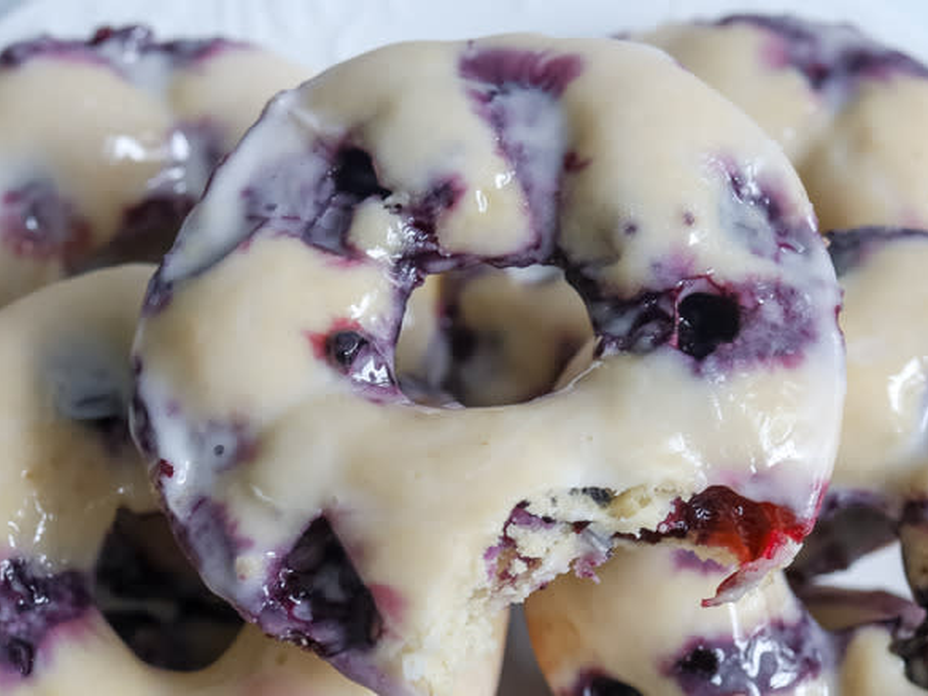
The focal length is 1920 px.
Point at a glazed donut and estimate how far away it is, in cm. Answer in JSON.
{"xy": [50, 177], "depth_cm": 25.1}
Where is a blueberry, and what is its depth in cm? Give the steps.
Pixel: (320, 598)
Edges: (296, 542), (345, 652)
Size in the image = √((345 - 296)² + (652 - 542)²) = 120 px
True size ≈ 1.3 cm
Depth = focal length · true size / size in the image = 1920 · 1.3 / 120 = 20.8 cm
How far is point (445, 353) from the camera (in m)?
0.254
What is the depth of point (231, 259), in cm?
21.1
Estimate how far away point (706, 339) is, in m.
0.206
